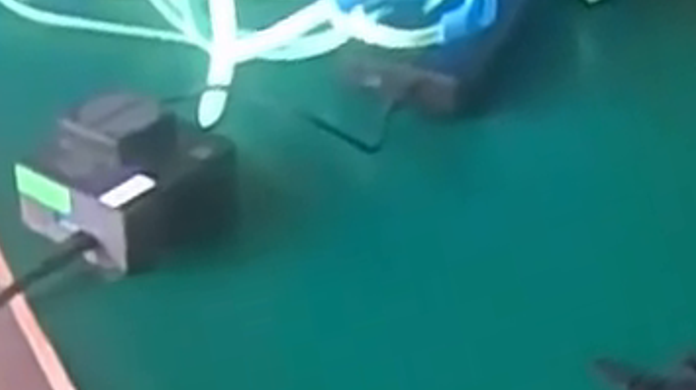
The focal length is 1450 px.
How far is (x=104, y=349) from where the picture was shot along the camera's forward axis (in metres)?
0.651

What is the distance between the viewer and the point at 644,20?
1.067 m

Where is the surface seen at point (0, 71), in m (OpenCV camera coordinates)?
(-0.226, -0.081, 0.939)

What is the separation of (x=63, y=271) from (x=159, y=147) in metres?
0.071

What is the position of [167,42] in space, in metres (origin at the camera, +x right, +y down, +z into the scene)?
(-0.107, -0.090, 0.863)

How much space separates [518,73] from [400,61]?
0.067m

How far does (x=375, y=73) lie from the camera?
79.1cm

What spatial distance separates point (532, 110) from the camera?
791mm

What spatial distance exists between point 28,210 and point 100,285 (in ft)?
0.176

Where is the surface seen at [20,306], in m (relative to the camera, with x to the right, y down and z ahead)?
(-0.138, 0.047, 0.606)

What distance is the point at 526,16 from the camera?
0.850 meters

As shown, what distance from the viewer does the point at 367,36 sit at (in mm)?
784

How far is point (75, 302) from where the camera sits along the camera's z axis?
25.14 inches

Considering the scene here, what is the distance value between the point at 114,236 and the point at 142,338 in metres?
0.051

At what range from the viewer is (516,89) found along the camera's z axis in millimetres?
799

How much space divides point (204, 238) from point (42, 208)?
2.98 inches

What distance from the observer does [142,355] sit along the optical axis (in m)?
0.659

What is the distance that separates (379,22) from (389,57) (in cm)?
2.0
